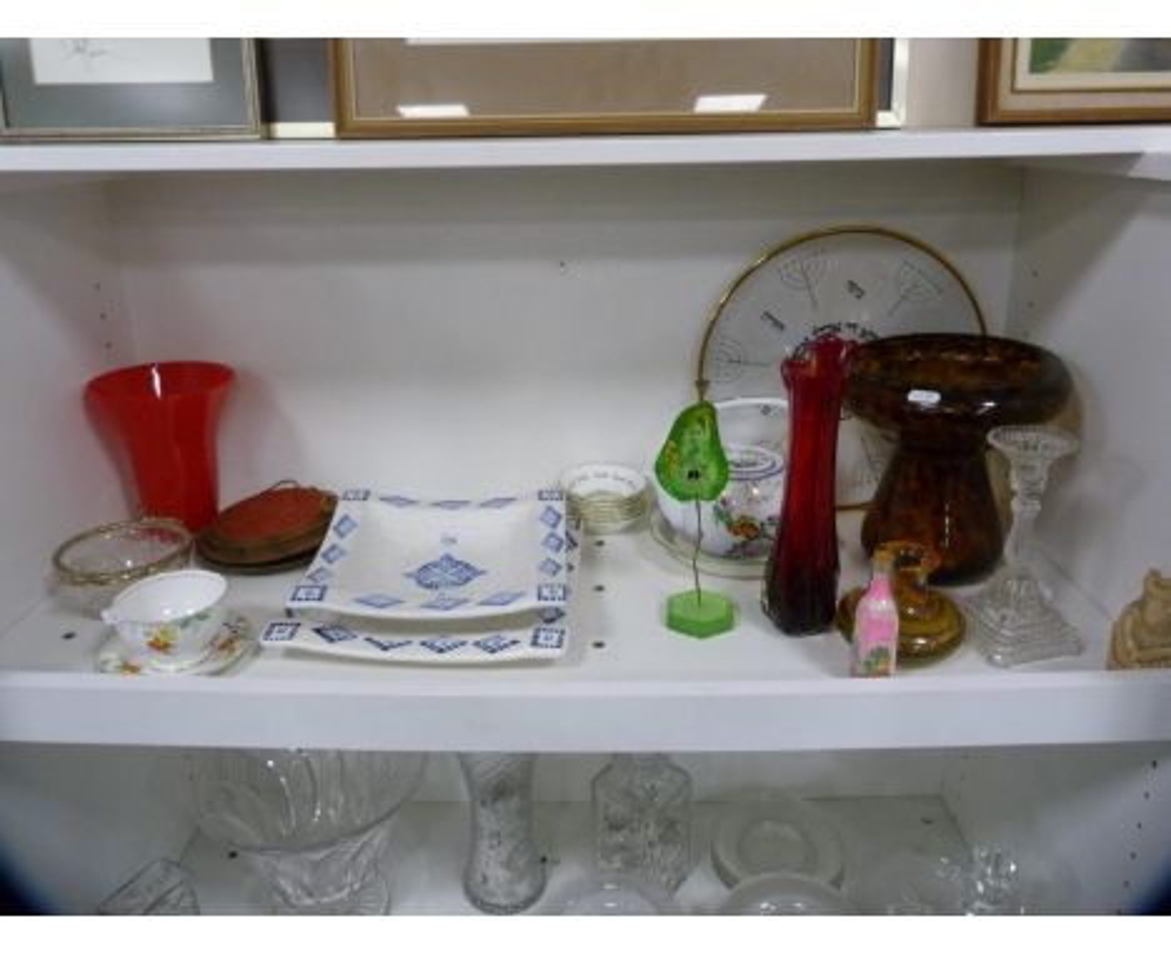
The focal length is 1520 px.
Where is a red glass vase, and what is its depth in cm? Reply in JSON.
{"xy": [809, 491], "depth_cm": 128.9}
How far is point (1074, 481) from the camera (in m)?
1.381
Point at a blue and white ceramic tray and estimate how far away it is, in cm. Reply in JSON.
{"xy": [426, 641], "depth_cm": 129.4}
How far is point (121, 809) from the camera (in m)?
1.479
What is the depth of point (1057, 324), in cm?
140.7
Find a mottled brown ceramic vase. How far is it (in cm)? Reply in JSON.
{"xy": [947, 436], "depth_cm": 133.4}
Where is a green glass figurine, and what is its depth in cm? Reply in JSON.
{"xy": [696, 484], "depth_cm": 134.4}
